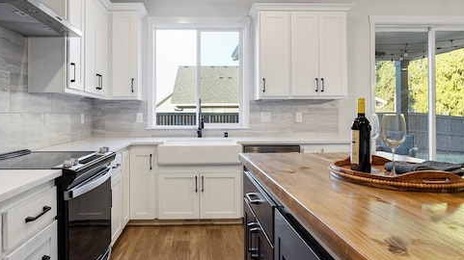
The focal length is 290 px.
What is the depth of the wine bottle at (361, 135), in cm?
113.3
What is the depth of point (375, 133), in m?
1.236
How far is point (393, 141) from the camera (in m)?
1.122
